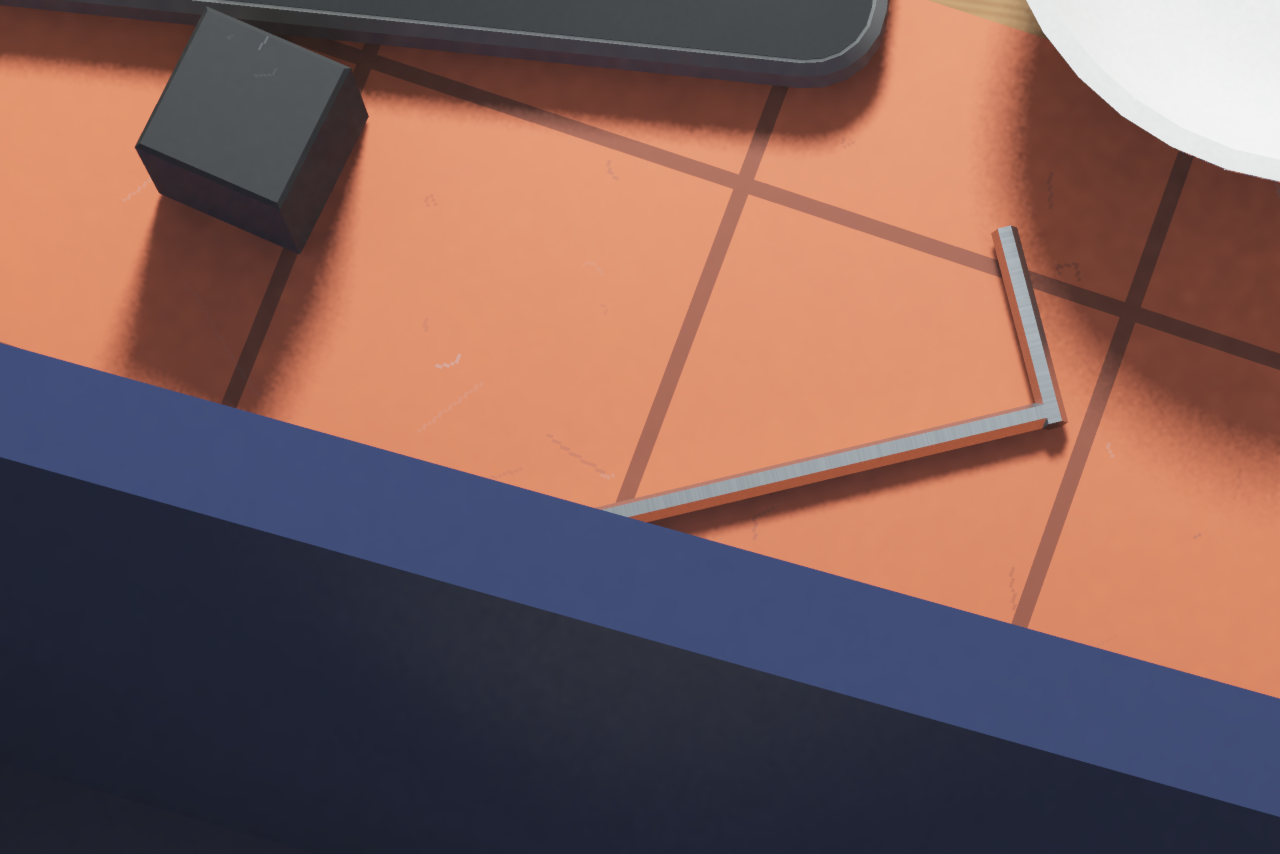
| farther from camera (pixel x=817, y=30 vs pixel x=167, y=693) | Pixel x=817, y=30 |
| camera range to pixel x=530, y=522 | 422 mm |
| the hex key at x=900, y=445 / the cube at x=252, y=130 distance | 99 mm |
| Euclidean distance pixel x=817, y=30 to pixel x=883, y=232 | 30 mm |
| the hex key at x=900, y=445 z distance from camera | 645 mm |
